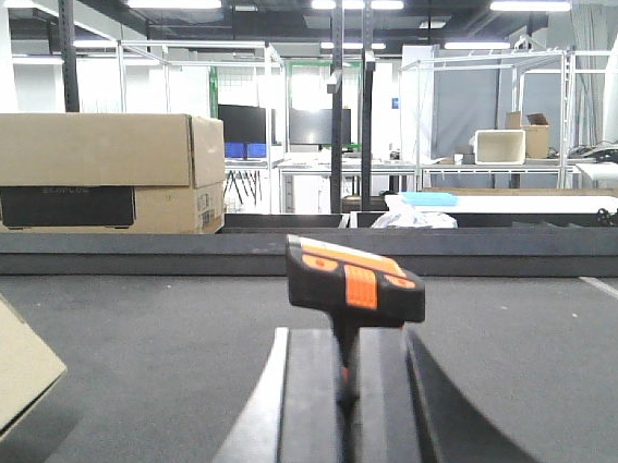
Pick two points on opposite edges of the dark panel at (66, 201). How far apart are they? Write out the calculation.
True size ≈ 7.2 cm
Edges: (66, 187), (66, 226)
Size in the image = 226 - 187 = 39 px
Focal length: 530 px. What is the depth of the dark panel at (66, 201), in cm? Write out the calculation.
Depth = focal length * true size / size in the image = 530 * 7.2 / 39 = 97.8 cm
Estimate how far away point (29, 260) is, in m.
1.003
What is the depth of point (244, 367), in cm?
61.1
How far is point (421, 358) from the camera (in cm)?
10.3
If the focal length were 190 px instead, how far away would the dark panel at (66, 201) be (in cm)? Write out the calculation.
Depth = focal length * true size / size in the image = 190 * 7.2 / 39 = 35.1 cm
